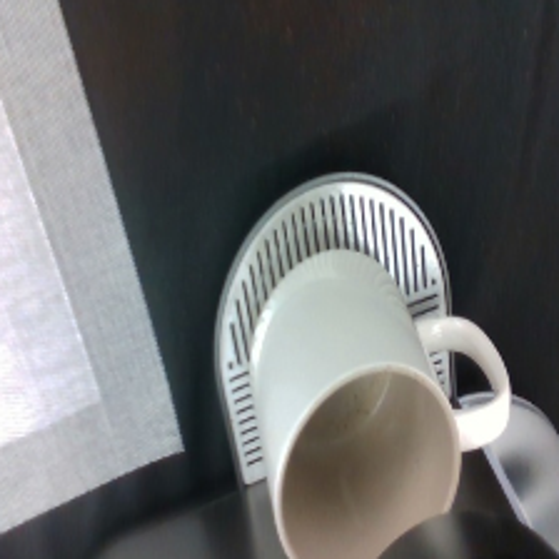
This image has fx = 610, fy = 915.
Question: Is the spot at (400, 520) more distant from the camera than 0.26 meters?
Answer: yes

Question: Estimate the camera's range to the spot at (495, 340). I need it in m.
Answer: 0.427 meters

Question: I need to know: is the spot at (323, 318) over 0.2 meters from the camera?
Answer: yes

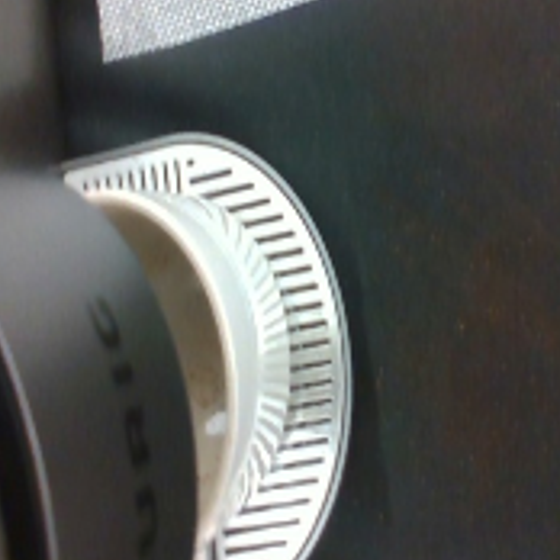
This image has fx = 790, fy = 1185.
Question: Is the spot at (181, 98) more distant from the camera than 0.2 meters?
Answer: yes

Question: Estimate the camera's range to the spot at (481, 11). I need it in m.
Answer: 0.361 meters

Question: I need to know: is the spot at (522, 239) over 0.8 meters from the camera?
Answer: no

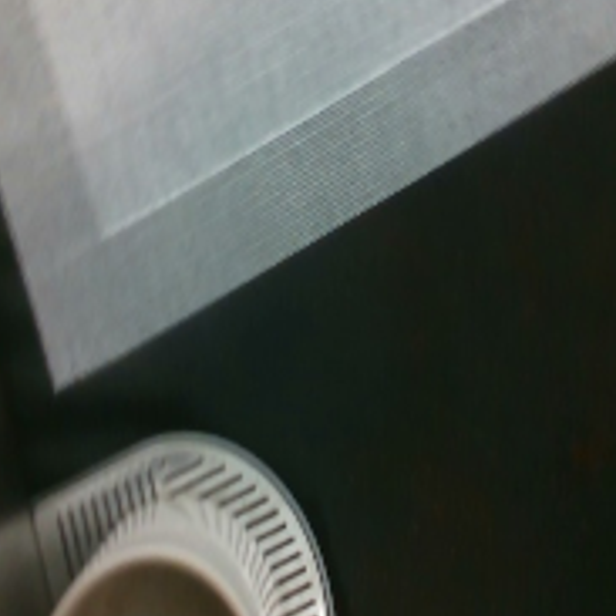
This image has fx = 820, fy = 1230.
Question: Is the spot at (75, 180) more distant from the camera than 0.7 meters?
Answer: no

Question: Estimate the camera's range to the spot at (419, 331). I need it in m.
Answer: 0.439 meters

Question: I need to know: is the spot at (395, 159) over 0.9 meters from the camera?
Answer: no

